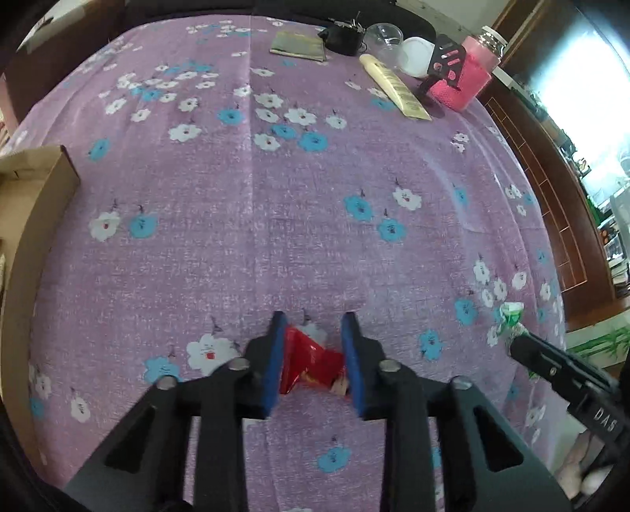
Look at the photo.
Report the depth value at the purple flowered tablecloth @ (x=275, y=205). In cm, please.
14.9 cm.
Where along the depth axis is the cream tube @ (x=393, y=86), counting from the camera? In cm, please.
23.9 cm.
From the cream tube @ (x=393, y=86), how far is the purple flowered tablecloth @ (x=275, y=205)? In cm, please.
24.4 cm.
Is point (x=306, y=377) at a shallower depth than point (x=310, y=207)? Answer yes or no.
Yes.
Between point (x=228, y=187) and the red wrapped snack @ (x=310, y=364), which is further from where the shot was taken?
Point (x=228, y=187).
